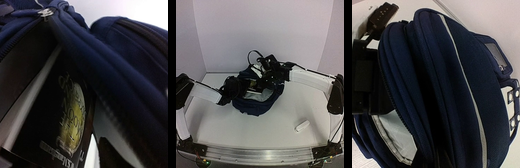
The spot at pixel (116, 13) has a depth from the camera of 32.9 cm.
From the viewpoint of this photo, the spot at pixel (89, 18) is 35.3 cm away.
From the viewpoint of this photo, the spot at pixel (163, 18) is 30.3 cm away.
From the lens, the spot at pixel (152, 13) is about 30.0 cm away.
